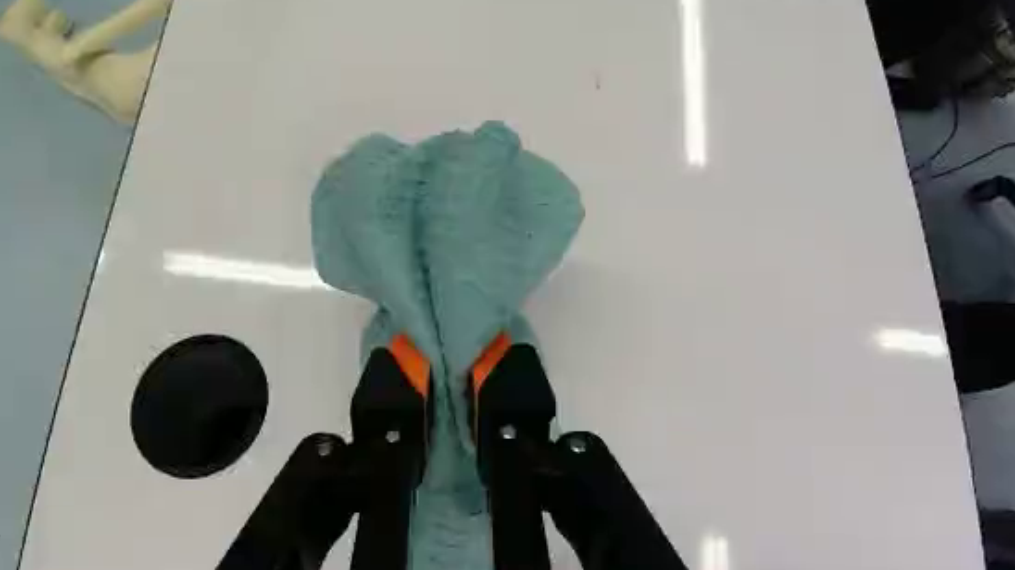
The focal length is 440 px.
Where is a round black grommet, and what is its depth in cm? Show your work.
Location: (200, 396)
Edge pixels: (153, 360), (244, 451)
Apparent size = √((244 − 153)² + (451 − 360)²) = 129 px
Physical size ≈ 8.7 cm
Distance = focal length × physical size / apparent size = 440 × 8.7 / 129 = 29.7 cm
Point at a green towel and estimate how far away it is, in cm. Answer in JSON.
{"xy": [436, 271], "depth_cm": 16.9}
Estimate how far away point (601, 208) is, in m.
0.33
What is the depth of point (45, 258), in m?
1.11
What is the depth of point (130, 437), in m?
0.28
